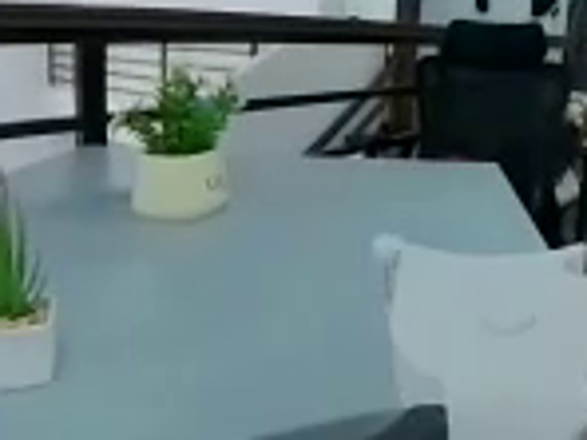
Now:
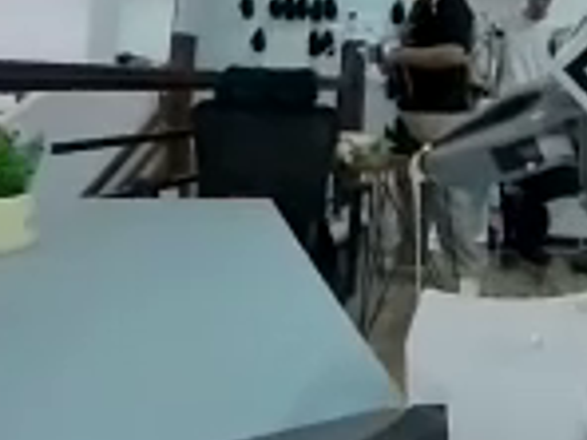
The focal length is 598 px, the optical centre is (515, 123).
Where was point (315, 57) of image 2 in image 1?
[539, 16]
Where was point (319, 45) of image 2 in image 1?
[542, 5]
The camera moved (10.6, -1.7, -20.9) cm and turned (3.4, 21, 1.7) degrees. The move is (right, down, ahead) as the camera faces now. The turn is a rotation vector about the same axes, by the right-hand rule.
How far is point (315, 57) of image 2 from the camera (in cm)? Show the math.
Match in image 1: (539, 16)
Lens distortion: small
Corrected for the turn = (539, 16) rotated by (-3.4, -21, -1.7) degrees = (310, 50)
Shift in y = 50 − 57 = -7 px, too small to triangulate
Depth ≈ 570.1 cm
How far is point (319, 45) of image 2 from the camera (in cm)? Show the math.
Match in image 1: (542, 5)
Lens distortion: small
Corrected for the turn = (542, 5) rotated by (-3.4, -21, -1.7) degrees = (314, 39)
Shift in y = 39 − 45 = -6 px, too small to triangulate
Depth ≈ 570.9 cm
